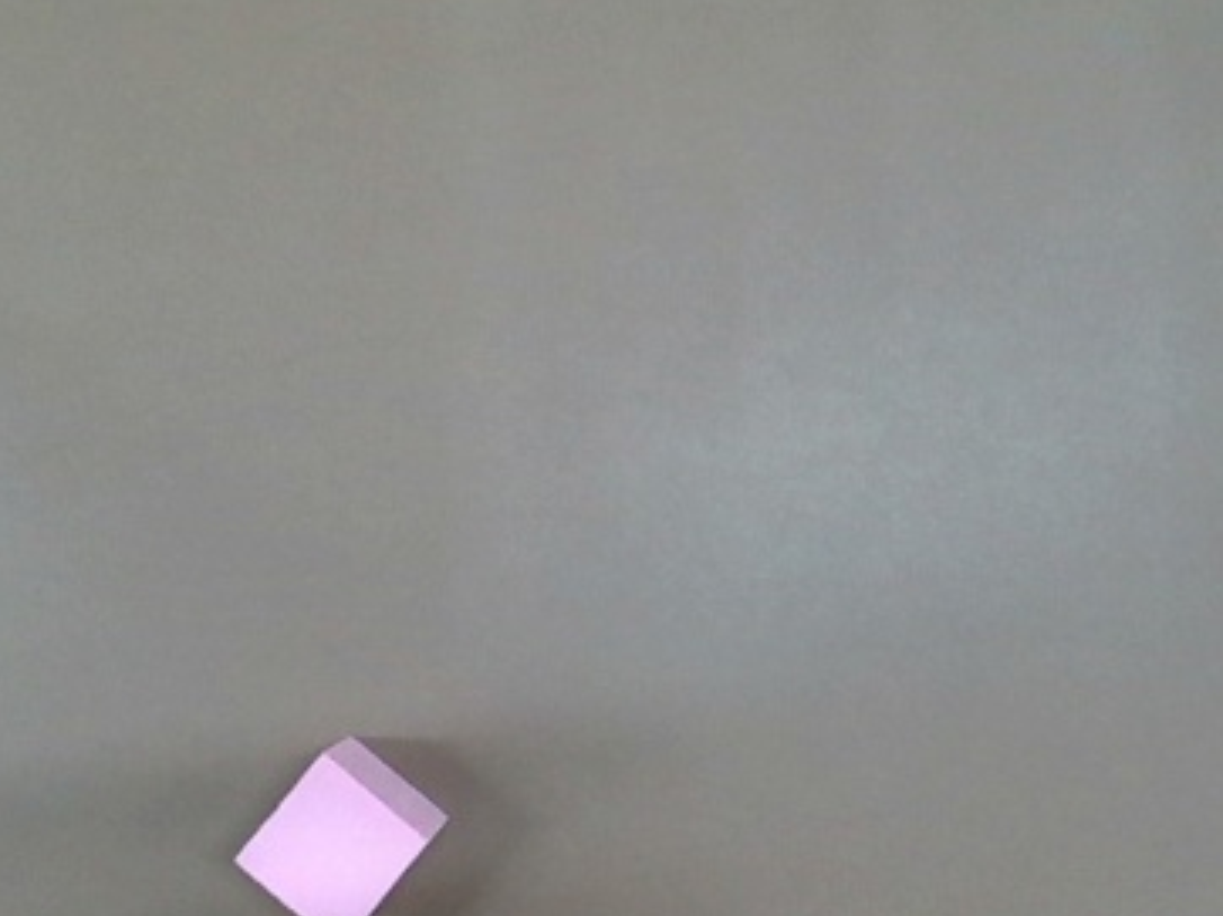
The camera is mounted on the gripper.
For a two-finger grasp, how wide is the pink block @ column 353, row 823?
5.8 centimeters
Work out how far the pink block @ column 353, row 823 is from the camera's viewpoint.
54.9 centimeters
